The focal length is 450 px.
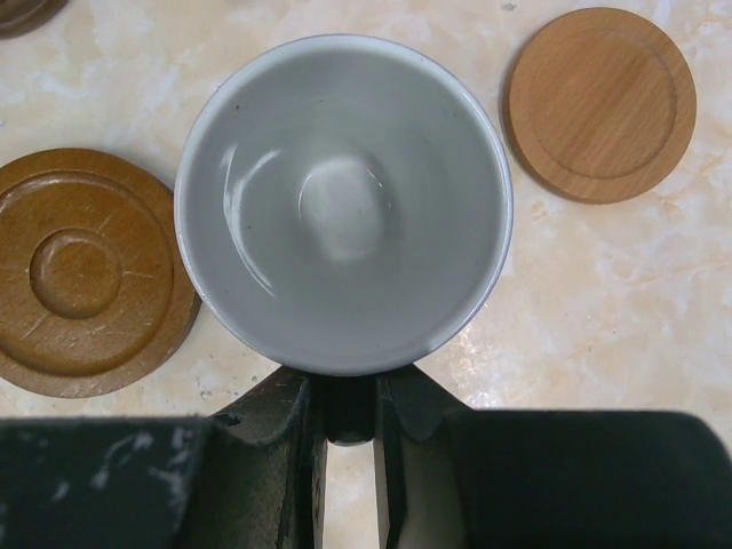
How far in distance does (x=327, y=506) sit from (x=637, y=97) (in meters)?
0.239

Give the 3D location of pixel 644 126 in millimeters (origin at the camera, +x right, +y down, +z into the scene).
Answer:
(129, -70, 206)

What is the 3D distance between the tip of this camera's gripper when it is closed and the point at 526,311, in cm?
10.1

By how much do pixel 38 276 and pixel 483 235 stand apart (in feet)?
0.651

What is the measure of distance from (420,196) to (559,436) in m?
0.089

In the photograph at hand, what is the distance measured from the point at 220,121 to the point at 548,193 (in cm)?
16.5

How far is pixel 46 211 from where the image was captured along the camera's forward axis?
0.642 feet

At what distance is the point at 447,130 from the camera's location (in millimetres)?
103

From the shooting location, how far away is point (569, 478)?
3.2cm

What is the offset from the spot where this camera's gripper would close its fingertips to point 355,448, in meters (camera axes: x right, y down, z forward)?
(-0.001, 0.060, 0.061)

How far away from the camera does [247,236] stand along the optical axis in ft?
0.358

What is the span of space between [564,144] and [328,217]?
13.8cm

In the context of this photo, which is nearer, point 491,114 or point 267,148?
point 267,148

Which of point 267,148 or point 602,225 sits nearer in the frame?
point 267,148

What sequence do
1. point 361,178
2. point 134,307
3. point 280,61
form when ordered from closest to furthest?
1. point 280,61
2. point 361,178
3. point 134,307

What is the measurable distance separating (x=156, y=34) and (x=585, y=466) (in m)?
0.242

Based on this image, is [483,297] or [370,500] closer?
[483,297]

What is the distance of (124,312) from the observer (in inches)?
7.78

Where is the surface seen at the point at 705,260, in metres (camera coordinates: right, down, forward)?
(0.164, -0.009, 0.214)

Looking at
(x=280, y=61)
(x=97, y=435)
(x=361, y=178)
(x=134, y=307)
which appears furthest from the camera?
(x=134, y=307)

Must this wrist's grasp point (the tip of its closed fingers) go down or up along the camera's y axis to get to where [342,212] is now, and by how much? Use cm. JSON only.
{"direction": "up", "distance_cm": 3.8}

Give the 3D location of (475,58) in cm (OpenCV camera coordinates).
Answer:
(5.1, -10.3, 20.9)

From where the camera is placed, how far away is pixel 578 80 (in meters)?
0.205

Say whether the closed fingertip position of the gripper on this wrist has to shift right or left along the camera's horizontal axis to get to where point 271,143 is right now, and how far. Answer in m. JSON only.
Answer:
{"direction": "left", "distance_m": 0.019}

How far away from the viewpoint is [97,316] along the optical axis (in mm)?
198

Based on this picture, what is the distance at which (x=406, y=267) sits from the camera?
0.376ft

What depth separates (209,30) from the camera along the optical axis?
0.674ft
